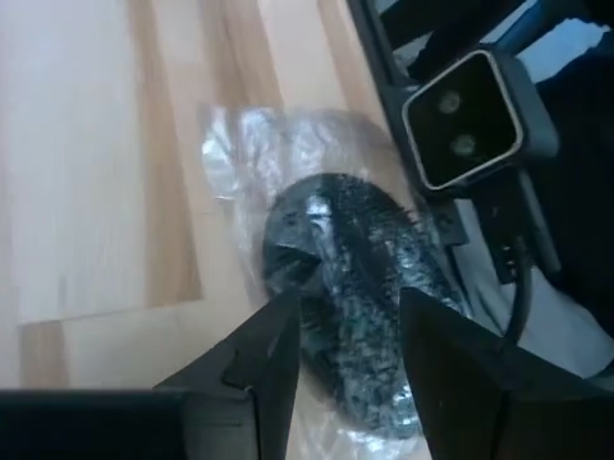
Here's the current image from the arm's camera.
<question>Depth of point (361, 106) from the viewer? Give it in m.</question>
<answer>0.182 m</answer>
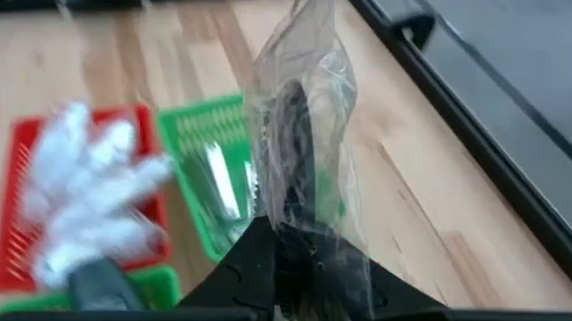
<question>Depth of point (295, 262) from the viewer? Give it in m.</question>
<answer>0.088 m</answer>
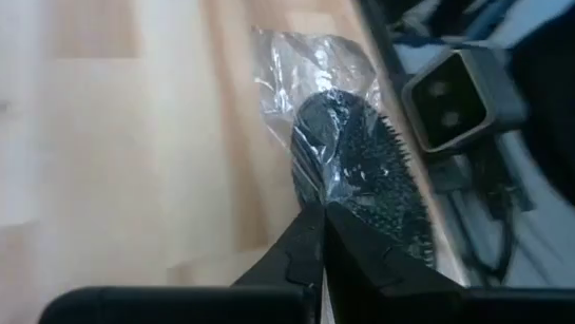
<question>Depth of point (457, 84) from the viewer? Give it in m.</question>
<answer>0.165 m</answer>
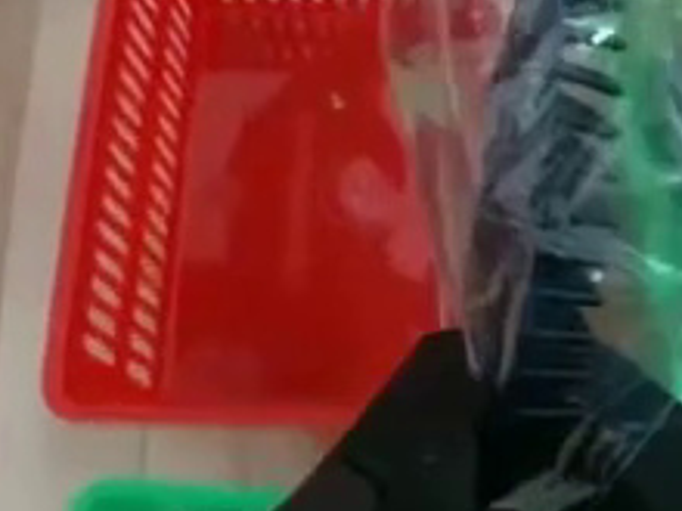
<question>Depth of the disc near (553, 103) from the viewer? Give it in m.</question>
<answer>0.089 m</answer>
